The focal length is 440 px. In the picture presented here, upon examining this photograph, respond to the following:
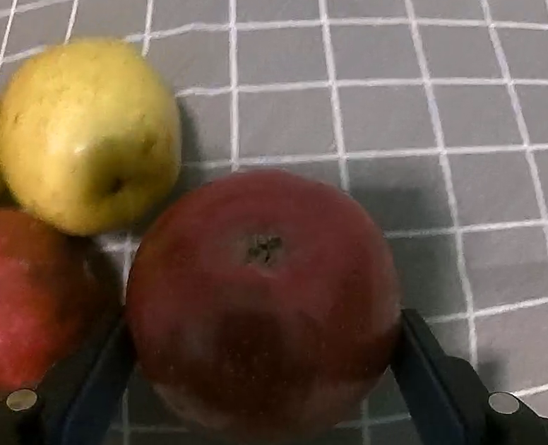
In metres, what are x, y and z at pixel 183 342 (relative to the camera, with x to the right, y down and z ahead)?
(-0.018, 0.024, 0.084)

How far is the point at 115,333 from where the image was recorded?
9.4 cm

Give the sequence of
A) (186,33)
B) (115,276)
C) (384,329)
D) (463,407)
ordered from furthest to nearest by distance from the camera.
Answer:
(186,33) > (115,276) > (384,329) > (463,407)

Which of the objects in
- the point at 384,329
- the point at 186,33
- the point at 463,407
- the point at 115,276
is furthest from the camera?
the point at 186,33

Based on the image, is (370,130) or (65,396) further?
(370,130)

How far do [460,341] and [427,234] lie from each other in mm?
40

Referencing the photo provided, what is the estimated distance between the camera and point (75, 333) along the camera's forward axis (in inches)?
4.24

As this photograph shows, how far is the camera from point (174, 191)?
15.9 centimetres

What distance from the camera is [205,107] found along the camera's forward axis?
0.170 m

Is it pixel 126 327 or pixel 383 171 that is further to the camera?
pixel 383 171

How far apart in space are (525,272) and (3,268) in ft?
0.558

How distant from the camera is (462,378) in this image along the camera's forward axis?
80 millimetres

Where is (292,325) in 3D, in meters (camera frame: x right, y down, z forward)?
(0.003, 0.020, 0.082)

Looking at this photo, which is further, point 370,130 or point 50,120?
point 370,130

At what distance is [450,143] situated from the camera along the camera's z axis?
162 millimetres

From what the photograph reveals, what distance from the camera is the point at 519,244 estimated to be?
0.483 ft

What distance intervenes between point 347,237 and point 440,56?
123 mm

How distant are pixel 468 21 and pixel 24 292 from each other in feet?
0.674

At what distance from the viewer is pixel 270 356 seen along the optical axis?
0.082 meters

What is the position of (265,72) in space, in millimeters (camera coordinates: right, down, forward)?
(-3, -62, 173)

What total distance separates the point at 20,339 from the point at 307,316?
0.234 feet

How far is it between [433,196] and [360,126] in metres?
0.039

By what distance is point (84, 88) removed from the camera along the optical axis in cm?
10.9
